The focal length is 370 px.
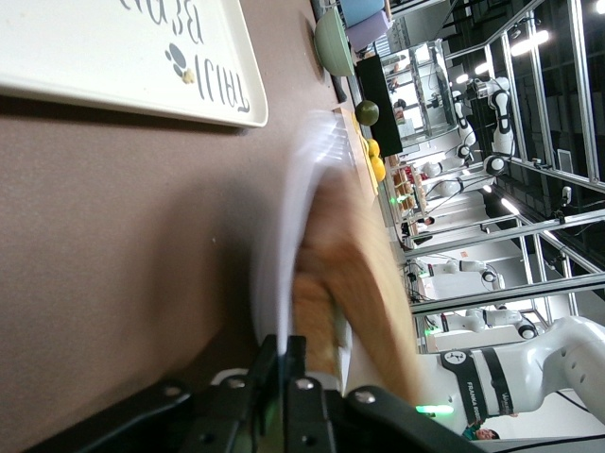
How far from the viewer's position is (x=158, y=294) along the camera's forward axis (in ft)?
0.499

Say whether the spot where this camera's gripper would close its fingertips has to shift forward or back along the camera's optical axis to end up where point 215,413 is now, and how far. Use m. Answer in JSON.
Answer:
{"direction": "back", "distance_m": 0.068}

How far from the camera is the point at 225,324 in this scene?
0.194 metres

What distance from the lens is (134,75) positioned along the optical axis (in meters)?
0.167

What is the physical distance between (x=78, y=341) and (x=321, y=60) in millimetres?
740

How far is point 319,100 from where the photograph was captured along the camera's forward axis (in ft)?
2.069

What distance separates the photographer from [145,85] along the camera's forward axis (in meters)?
0.173

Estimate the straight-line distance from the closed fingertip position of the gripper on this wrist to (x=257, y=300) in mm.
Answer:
36

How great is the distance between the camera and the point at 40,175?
0.115 m

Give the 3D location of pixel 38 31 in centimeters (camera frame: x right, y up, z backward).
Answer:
(-9.1, 6.8, -12.4)

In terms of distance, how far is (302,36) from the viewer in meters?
0.627

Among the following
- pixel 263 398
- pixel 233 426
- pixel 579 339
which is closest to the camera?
pixel 233 426

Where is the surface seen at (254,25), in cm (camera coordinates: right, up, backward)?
(-5.2, 21.2, -37.6)

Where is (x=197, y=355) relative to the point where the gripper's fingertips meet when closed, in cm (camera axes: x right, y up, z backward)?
(-3.9, 0.6, -0.2)

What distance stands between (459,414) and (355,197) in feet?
1.887

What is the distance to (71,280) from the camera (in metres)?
0.116

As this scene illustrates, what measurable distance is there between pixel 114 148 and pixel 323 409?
0.414 feet

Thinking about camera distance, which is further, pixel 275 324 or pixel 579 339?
pixel 579 339

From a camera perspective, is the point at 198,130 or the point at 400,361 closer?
the point at 400,361

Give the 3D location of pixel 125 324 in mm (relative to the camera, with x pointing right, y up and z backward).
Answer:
(-66, -34, -132)

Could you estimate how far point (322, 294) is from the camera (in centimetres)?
16.8

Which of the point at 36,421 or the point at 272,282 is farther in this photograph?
the point at 272,282

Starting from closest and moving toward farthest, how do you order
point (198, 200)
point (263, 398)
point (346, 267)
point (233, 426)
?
1. point (233, 426)
2. point (263, 398)
3. point (346, 267)
4. point (198, 200)

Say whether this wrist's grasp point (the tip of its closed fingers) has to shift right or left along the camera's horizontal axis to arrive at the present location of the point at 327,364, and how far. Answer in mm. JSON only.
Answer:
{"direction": "right", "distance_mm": 20}

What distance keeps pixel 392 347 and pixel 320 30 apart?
710 mm

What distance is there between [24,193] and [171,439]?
0.280 ft

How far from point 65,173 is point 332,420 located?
0.386 ft
